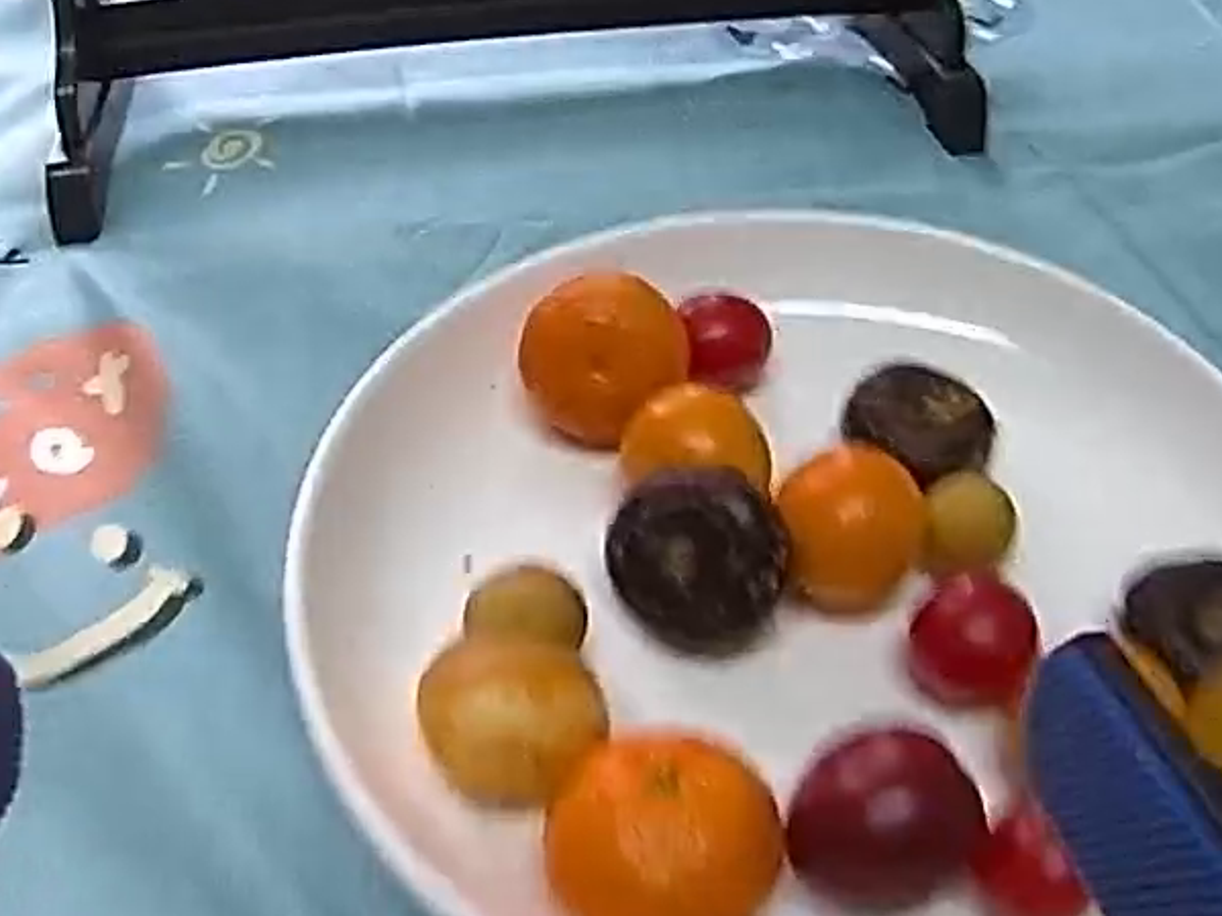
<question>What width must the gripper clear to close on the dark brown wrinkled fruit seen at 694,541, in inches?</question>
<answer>Approximately 1.6 in.</answer>
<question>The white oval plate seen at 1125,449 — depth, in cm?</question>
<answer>Approximately 32.2 cm.</answer>
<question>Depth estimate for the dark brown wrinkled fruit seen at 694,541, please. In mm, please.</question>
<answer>Approximately 273 mm.</answer>
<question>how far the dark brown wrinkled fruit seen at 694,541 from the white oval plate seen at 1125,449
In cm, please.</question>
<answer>Approximately 14.1 cm.</answer>
